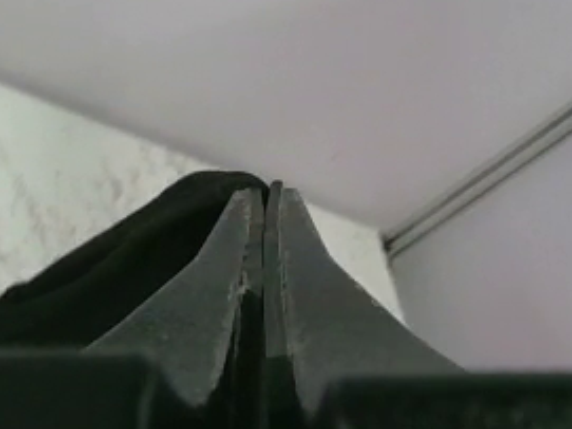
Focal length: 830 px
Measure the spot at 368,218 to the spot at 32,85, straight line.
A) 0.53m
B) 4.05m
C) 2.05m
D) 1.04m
A
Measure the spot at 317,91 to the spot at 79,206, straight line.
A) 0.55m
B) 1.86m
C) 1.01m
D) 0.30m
D
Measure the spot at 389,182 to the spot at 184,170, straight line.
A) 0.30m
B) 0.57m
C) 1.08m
A
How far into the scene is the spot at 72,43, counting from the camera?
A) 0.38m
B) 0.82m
B
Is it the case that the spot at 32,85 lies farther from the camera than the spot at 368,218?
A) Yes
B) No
B
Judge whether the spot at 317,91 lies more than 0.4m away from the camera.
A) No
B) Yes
B
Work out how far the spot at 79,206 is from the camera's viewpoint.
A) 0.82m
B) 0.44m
A
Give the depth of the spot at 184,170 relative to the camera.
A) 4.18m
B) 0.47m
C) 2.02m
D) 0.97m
D
